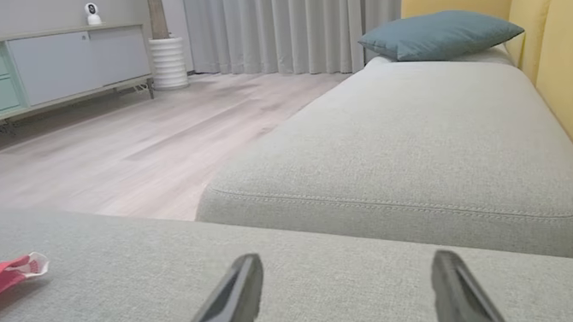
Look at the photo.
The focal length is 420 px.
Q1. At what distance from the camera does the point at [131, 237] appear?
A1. Along the camera's viewing axis, the point at [131, 237] is 15.9 inches out.

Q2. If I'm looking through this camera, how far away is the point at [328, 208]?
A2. The range from the camera to the point at [328, 208] is 20.8 inches.

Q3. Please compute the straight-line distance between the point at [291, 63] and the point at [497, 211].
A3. In the real scene, the point at [291, 63] and the point at [497, 211] are separated by 143.1 inches, point to point.

